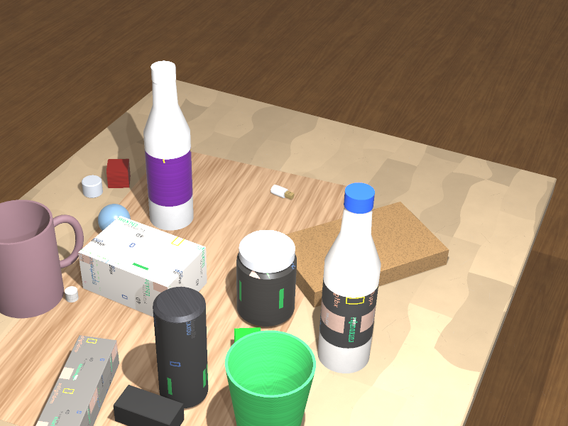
the mug at pixel (32,258) distance from viewpoint: 39.7 inches.
camera range to the jar at pixel (266,277): 39.5 inches.
depth reading for the bottle at pixel (350,287): 36.3 inches.
the jar at pixel (266,277) to the mug at pixel (32,258) straight line: 10.5 inches.
closer: the surface at (518,419) or the surface at (225,273): The surface at (225,273).
3D distance between the bottle at pixel (350,287) and the surface at (10,272): 15.4 inches.
